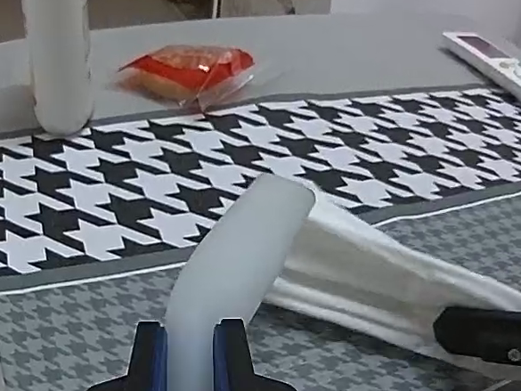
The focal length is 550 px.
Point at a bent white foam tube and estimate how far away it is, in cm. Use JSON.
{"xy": [236, 251], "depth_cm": 13.8}
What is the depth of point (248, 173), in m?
0.30
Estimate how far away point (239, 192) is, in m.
0.28
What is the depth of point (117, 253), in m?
0.25
